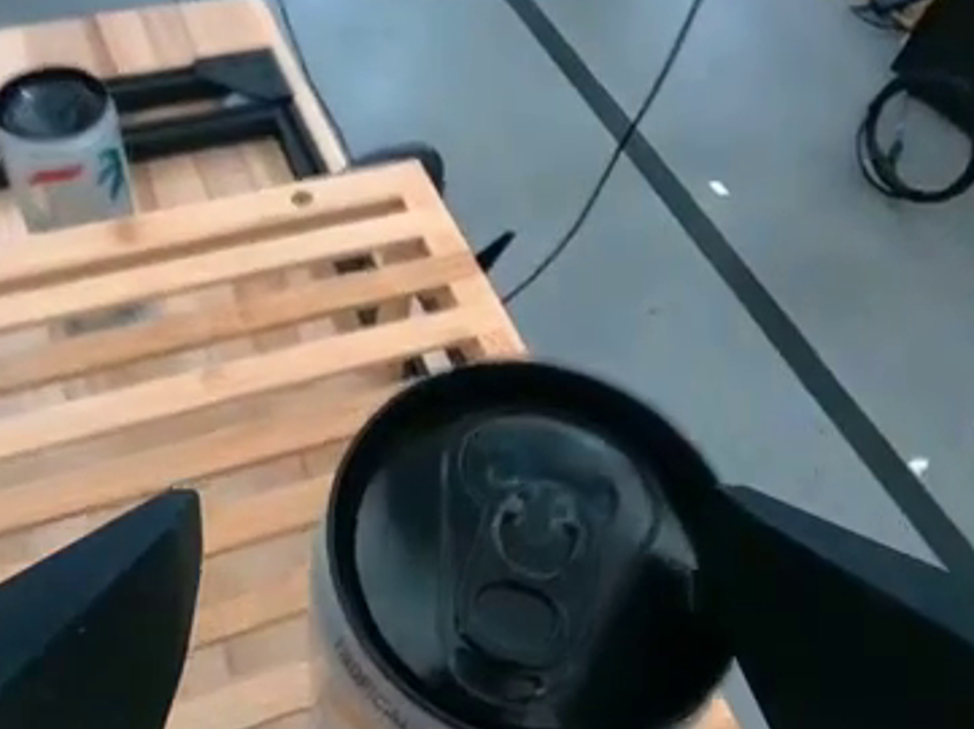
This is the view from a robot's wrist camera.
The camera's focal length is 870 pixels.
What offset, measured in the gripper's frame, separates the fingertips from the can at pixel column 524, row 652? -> 0.3 inches to the right / 0.4 inches down / 0.5 inches back
